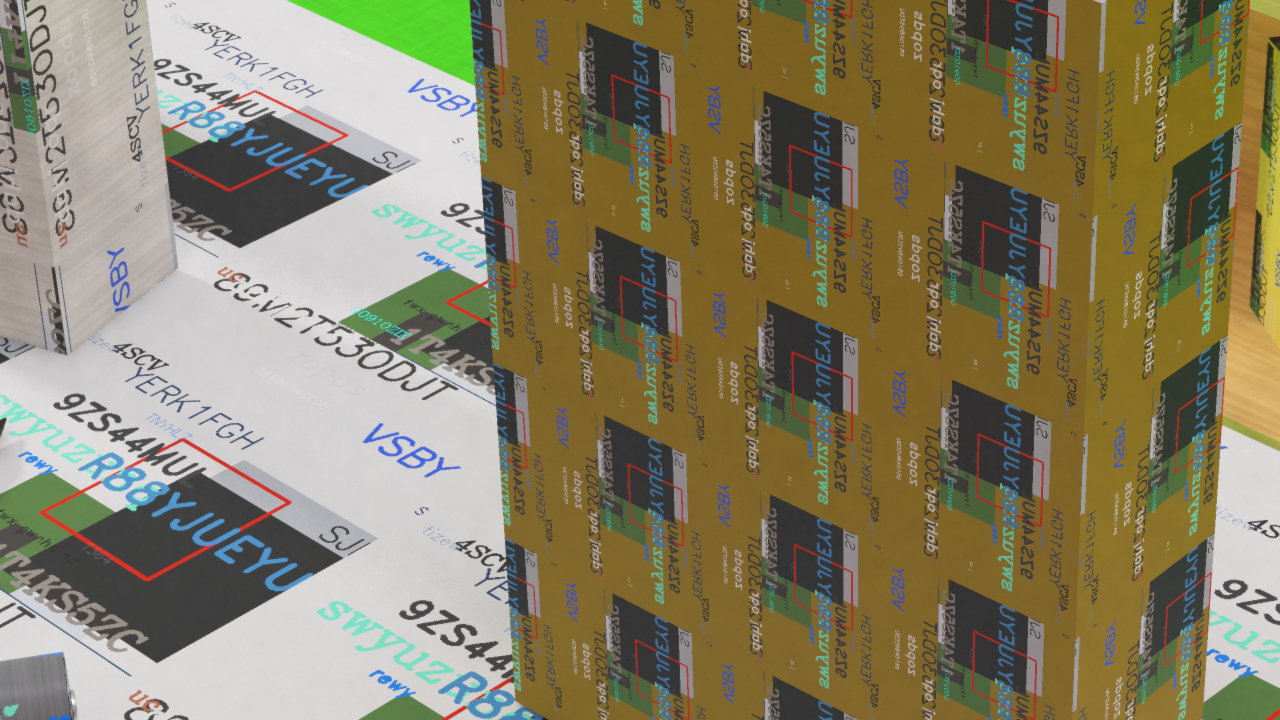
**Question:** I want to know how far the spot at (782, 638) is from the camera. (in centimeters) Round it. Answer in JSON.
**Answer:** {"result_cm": 89}

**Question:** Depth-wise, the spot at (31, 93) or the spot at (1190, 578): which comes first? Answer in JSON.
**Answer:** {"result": "spot at (1190, 578)"}

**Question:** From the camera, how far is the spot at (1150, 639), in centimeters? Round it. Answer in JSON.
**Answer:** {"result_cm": 84}

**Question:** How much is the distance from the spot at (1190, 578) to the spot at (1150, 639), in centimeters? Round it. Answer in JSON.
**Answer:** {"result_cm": 2}

